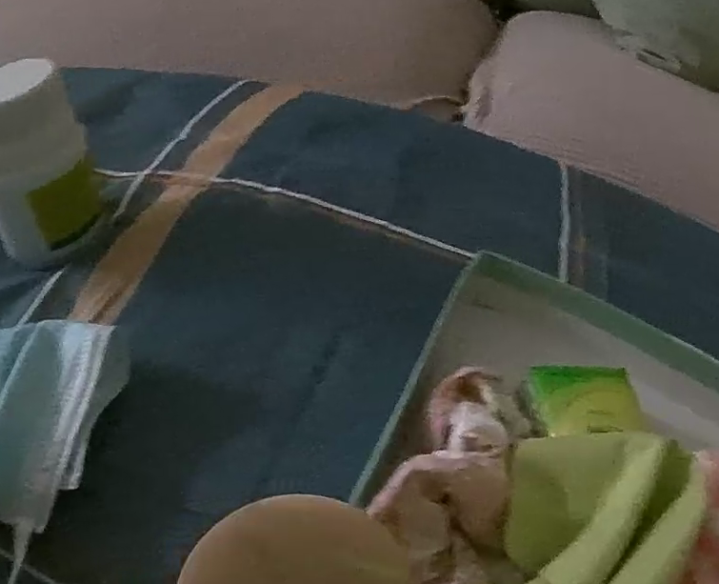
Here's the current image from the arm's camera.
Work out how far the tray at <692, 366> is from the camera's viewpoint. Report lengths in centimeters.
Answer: Roughly 23.1 centimeters from the viewpoint.
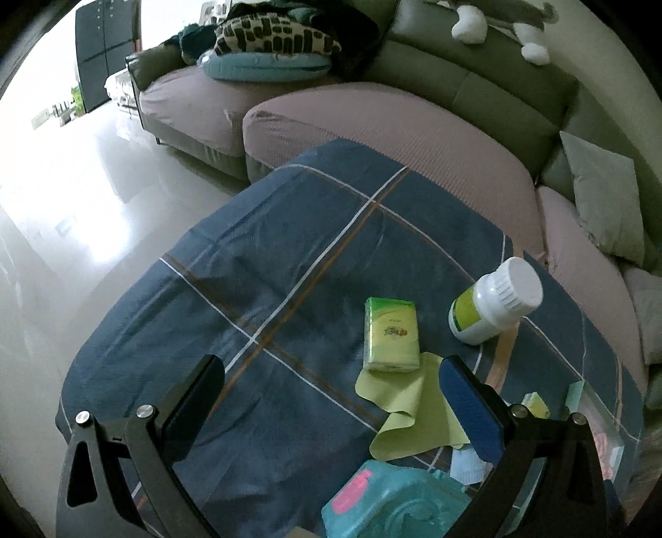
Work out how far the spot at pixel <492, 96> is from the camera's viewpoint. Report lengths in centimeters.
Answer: Roughly 53.8 centimeters from the viewpoint.
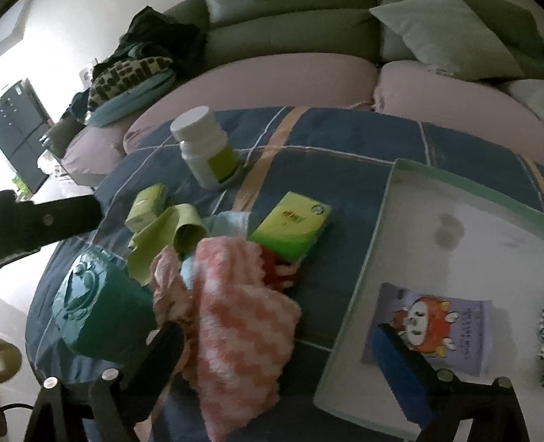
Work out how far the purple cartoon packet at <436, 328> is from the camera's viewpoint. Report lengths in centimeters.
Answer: Roughly 12.4 centimeters from the viewpoint.
